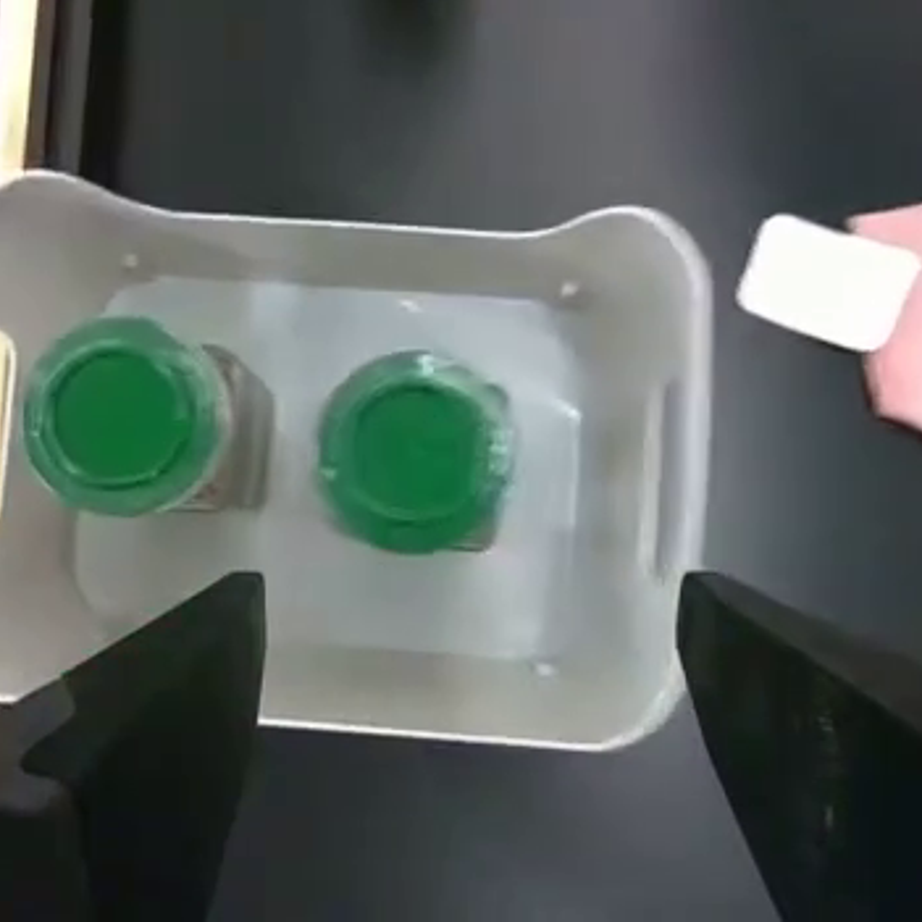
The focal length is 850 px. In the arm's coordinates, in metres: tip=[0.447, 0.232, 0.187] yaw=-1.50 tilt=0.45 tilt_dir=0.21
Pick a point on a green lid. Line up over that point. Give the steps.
Green lid: at (418, 434)
Spot straight below the gripper: (467, 566)
Error right in the picture: about -0.011 m
Error up in the picture: about 0.032 m
Picture right, in the arm's axes = (cos(yaw), sin(yaw)) = (cos(-1.50), sin(-1.50)) = (0.071, -0.997)
Picture up, in the arm's axes = (-sin(yaw), cos(yaw)) = (0.997, 0.071)
Move = error right * picture right + error up * picture up = -0.011 * (0.071, -0.997) + 0.032 * (0.997, 0.071) = (0.031, 0.013) m
Target = tip + move = (0.447, 0.232) + (0.031, 0.013) = (0.478, 0.245) m
Length of the move = sqrt(0.031^2 + 0.013^2) = 0.034 m
Lined up to begin with (within 0.02 m)? 0.034 >= 0.02, so no
